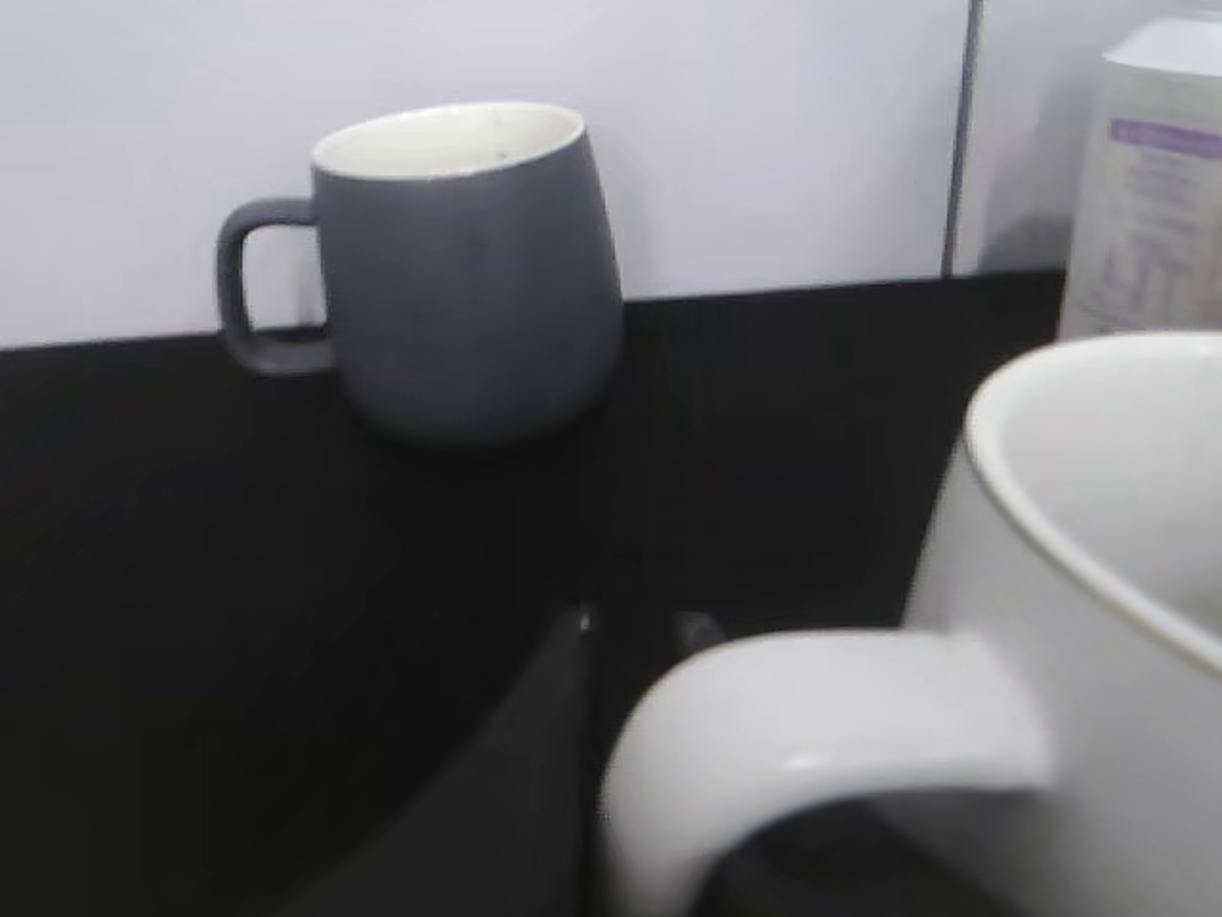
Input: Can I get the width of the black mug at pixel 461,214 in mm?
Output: 120 mm
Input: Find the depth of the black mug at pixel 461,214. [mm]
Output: 237 mm
